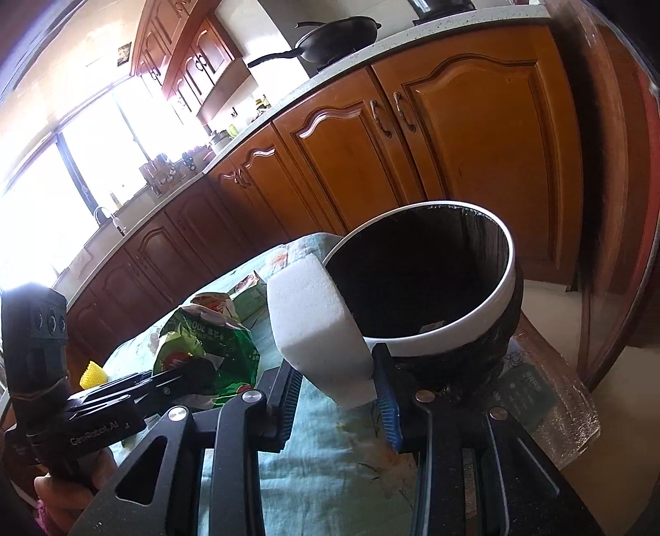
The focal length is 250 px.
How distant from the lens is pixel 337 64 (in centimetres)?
46.6

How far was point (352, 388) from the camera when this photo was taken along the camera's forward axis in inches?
4.30

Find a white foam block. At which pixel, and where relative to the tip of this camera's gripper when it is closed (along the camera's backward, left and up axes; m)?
(317, 325), offset (0.041, 0.007, 0.022)

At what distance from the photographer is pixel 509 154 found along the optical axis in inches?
16.51

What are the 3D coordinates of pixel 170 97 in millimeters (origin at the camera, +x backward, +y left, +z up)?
(-1340, 1367, 1545)

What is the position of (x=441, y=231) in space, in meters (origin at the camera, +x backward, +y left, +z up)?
(-0.289, -0.130, 0.064)

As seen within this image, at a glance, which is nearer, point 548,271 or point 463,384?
point 463,384

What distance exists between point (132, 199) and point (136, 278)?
0.720 metres

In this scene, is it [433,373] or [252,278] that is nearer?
[433,373]

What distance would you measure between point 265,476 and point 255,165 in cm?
115.2

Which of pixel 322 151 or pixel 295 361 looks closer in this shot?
pixel 295 361

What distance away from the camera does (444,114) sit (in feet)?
1.481

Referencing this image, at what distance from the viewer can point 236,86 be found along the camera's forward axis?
1305 millimetres

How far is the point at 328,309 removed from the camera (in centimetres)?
9.1

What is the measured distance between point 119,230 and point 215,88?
46.74 inches

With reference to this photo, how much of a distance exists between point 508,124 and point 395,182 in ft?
1.233

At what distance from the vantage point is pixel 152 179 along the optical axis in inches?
55.42

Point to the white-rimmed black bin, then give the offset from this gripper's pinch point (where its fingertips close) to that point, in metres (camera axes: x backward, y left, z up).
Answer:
[509,268], offset (-0.026, -0.127, 0.047)

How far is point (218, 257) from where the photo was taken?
1.548m
